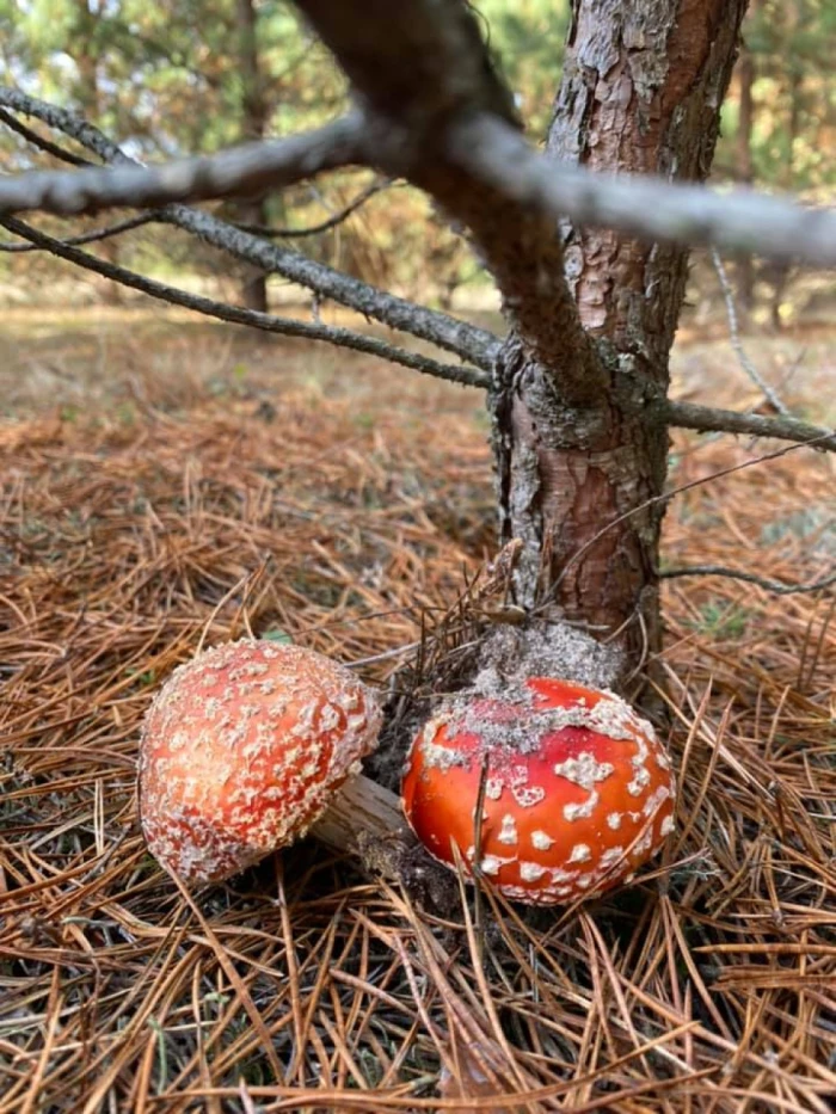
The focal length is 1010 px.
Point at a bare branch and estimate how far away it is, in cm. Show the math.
Pixel: (739, 343)
Opposite edges: (712, 248), (786, 417)
Size in the image = sqrt((786 - 712)^2 + (417 - 248)^2) = 184 px
Physical size: about 7.9 cm
Depth = focal length * physical size / size in the image = 1010 * 7.9 / 184 = 43.4 cm
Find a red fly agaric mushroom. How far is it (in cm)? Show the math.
Pixel: (540, 789)
Opposite edges: (406, 773), (671, 806)
Size in the image = sqrt((671 - 406)^2 + (806 - 773)^2) = 267 px
Physical size: about 8.5 cm
Depth = focal length * physical size / size in the image = 1010 * 8.5 / 267 = 32.2 cm
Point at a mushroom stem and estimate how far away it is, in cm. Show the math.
Pixel: (362, 818)
Opposite edges: (311, 826), (403, 811)
Size in the image = sqrt((403 - 311)^2 + (826 - 811)^2) = 93 px
Physical size: about 3.2 cm
Depth = focal length * physical size / size in the image = 1010 * 3.2 / 93 = 34.8 cm
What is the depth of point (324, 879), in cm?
35.9
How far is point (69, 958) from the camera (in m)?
0.316
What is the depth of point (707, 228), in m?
0.180
